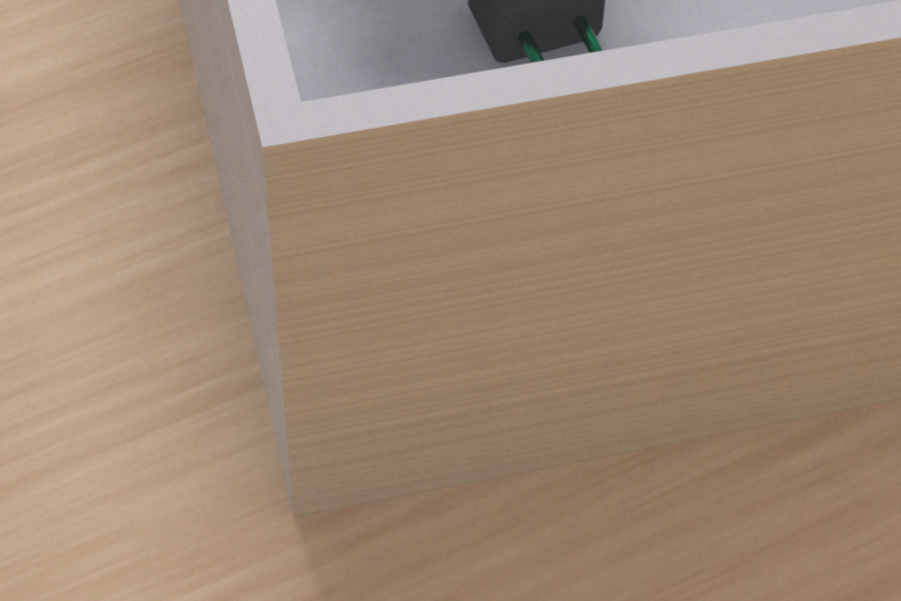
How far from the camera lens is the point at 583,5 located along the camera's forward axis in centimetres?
74.3

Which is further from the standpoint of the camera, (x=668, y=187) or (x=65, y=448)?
(x=65, y=448)

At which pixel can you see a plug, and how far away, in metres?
(537, 25), 0.743 metres

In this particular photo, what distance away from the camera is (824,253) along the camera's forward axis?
0.612 metres

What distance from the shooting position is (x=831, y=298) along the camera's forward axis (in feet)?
2.072

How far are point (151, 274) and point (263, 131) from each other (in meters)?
0.193

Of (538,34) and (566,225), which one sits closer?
(566,225)

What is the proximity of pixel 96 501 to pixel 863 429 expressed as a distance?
223mm

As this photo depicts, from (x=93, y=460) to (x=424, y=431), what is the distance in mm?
101

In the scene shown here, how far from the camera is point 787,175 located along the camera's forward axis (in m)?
0.579

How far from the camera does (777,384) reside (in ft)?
2.177

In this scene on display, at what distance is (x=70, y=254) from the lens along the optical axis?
2.339 feet

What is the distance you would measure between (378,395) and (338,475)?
39 millimetres

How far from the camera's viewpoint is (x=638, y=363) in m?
0.637

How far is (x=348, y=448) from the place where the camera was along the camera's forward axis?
0.638m

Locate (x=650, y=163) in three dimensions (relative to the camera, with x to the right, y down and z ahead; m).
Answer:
(0.048, -0.033, 0.562)

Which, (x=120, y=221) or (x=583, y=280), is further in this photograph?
(x=120, y=221)

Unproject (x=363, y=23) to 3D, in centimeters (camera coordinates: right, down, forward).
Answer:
(-2.8, -9.0, 76.3)
